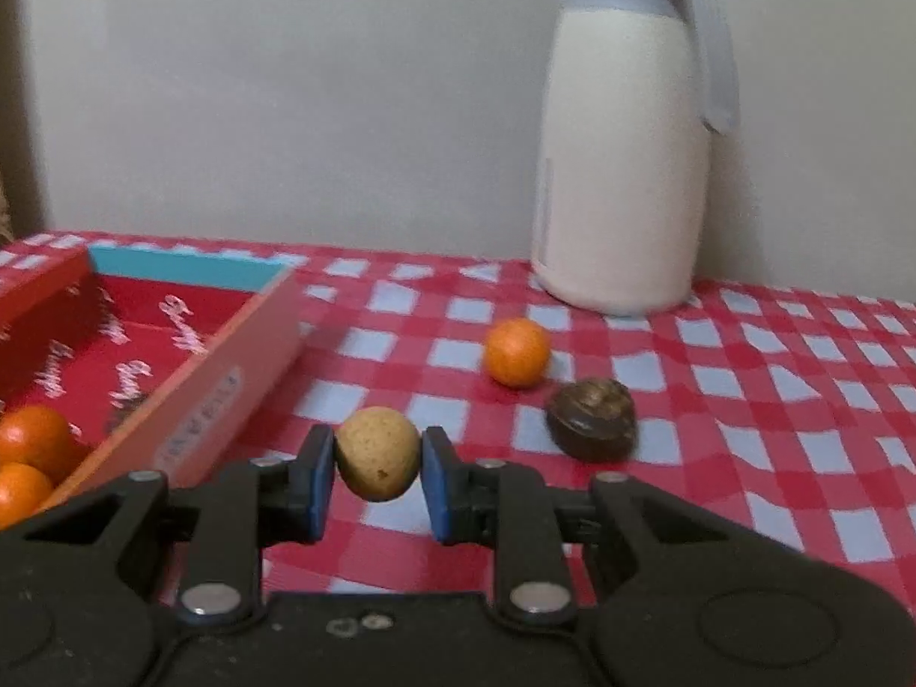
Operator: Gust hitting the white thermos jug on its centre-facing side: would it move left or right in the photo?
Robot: right
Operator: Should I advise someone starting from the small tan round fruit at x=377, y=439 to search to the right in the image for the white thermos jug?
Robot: yes
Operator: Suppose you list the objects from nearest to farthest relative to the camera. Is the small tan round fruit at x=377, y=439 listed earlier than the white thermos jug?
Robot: yes
